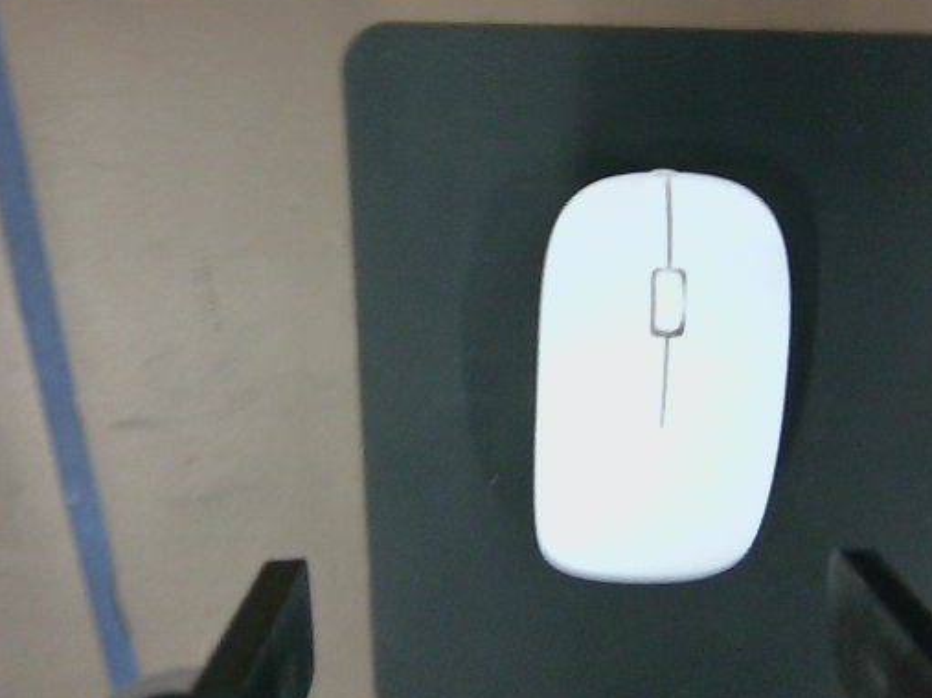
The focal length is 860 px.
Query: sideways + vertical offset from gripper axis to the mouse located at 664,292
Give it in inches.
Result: right 1.0 in / up 1.9 in
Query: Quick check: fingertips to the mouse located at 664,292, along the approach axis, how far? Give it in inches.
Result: approx. 1.4 in
